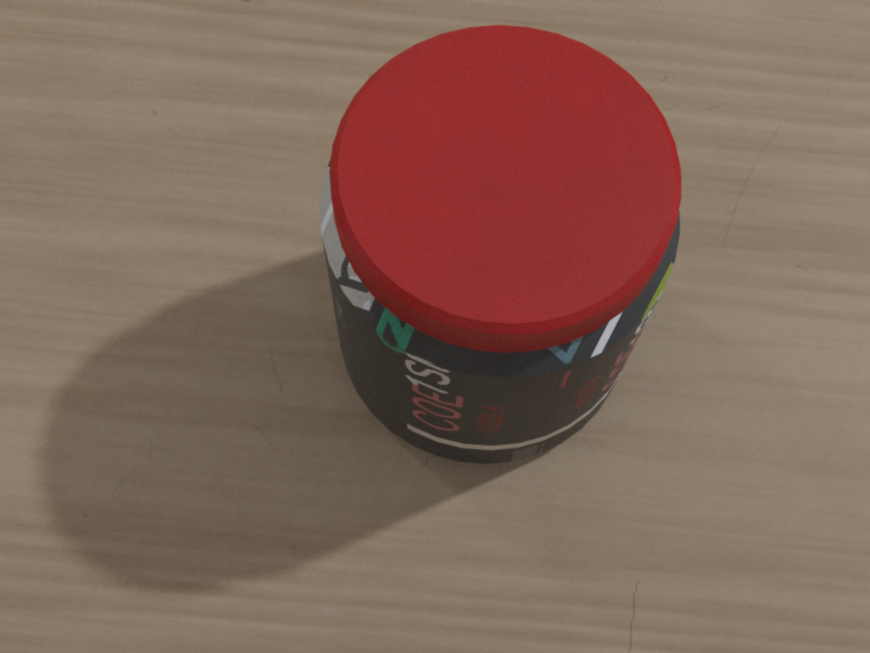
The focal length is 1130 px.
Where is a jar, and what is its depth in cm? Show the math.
Pixel: (496, 237)
Opposite edges: (322, 237), (675, 251)
Span in the image = sqrt((675 - 322)**2 + (251 - 237)**2) = 353 px
Actual span ~ 8.6 cm
Distance from the camera = focal length * actual span / span in the image = 1130 * 8.6 / 353 = 27.5 cm
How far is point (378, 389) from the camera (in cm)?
31.2
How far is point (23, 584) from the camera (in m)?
0.327
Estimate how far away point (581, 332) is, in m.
0.258
